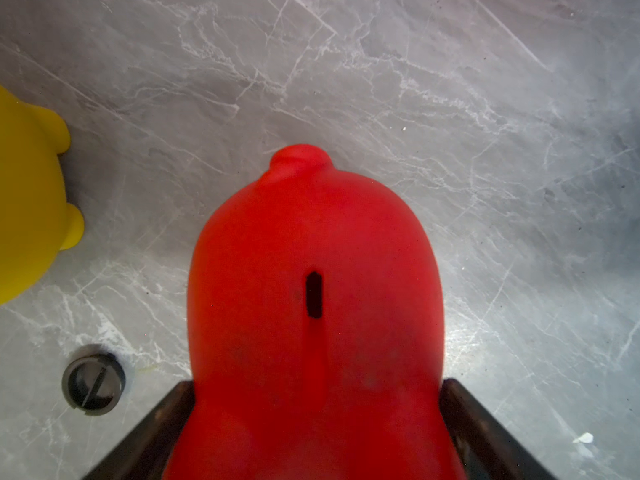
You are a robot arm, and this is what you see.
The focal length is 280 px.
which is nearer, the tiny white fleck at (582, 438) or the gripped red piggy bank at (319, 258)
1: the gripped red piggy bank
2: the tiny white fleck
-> 1
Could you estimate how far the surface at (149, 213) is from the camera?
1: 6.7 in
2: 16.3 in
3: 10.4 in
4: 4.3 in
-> 1
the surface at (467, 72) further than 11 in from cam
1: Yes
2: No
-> 2
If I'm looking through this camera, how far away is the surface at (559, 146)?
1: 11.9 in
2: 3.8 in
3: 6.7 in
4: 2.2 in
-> 3
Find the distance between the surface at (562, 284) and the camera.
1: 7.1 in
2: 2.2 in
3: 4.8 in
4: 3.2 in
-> 1
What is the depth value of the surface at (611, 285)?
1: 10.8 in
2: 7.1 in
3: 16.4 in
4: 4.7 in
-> 2
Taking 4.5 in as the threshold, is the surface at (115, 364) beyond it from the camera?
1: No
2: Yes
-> 2
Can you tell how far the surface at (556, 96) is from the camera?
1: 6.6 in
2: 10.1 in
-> 1
